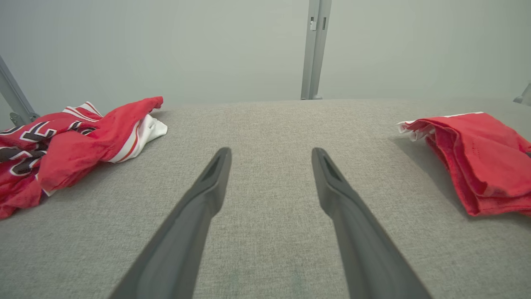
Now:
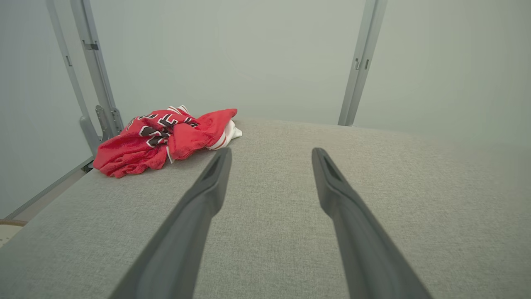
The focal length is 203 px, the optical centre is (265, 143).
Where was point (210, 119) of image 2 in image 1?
[114, 118]
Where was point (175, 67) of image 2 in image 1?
[94, 51]
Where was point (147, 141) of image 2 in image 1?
[10, 168]
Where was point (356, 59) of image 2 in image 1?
[312, 17]
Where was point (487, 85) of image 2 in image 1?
[453, 35]
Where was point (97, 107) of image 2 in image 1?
[12, 115]
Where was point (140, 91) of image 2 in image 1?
[58, 87]
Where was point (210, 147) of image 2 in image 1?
[111, 160]
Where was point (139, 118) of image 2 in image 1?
out of view
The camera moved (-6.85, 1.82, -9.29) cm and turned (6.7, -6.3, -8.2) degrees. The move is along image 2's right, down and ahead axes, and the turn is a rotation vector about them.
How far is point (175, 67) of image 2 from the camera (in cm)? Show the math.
Match in image 1: (94, 51)
Lens distortion: too large to triangulate
Depth by eye: about 79.3 cm
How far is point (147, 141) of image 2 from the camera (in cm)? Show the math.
Match in image 1: (10, 168)
Lens distortion: too large to triangulate
Depth by eye: about 32.6 cm
